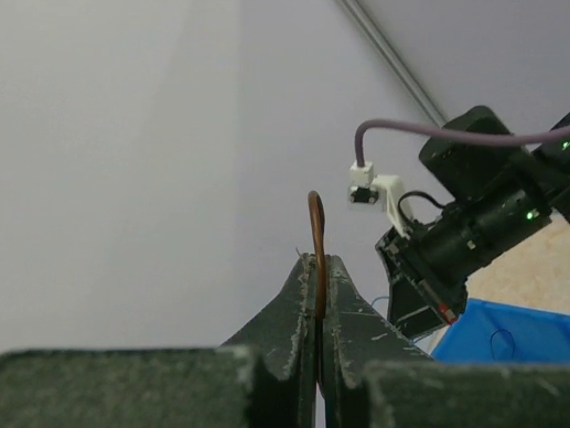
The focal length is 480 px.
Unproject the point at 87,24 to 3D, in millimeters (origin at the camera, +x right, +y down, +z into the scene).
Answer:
(-298, -287, 737)

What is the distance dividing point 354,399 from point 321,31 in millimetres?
970

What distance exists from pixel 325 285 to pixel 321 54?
0.878 metres

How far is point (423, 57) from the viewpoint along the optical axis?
964 millimetres

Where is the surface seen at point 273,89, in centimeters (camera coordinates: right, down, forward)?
(-1.9, -22.7, 87.1)

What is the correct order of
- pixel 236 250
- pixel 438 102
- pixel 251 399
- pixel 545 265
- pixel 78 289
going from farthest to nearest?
pixel 438 102, pixel 545 265, pixel 236 250, pixel 78 289, pixel 251 399

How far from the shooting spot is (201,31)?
81.9 cm

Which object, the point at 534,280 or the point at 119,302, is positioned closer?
the point at 119,302

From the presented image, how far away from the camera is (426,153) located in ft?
1.260

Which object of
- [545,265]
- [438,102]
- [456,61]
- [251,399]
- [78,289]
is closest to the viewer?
[251,399]

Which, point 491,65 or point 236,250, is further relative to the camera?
point 491,65

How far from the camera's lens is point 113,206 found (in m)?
0.727

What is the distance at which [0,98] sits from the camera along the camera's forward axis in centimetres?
67.7

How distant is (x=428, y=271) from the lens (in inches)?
16.49

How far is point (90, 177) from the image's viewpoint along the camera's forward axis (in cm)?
71.8

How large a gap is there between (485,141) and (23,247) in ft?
1.996

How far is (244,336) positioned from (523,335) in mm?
734

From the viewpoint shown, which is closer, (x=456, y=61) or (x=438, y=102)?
(x=456, y=61)

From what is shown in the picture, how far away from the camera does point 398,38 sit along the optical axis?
0.967m

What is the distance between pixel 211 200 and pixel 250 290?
165mm

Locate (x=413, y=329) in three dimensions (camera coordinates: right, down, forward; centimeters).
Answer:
(12.8, 11.4, 46.5)

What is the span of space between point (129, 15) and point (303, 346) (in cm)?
80.5

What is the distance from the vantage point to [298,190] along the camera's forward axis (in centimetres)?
87.0
